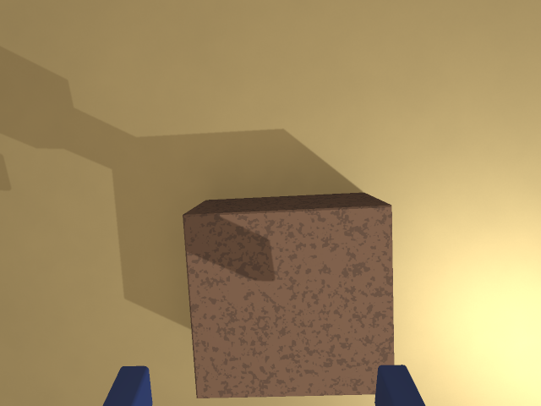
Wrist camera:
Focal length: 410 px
Q: What distance separates the box located at (290, 294) from the camera (centimetres)?
A: 19.1 centimeters
Q: Give an estimate of the distance between pixel (363, 18) and pixel (48, 136). I need it in centimetres.
A: 20.0 centimeters
Q: Which sits in front relative to the camera, pixel (271, 162) or pixel (199, 347)?
A: pixel (199, 347)
Q: Give me the difference in range between pixel (285, 19) and pixel (223, 218), the first being farther. I need it in centimetres.
A: 4.8 centimeters
Q: Is pixel (48, 136) more in the foreground than pixel (186, 219)?
A: no
Q: How far back from the lens is pixel (363, 18) (centimetres)?
A: 23.5 centimeters
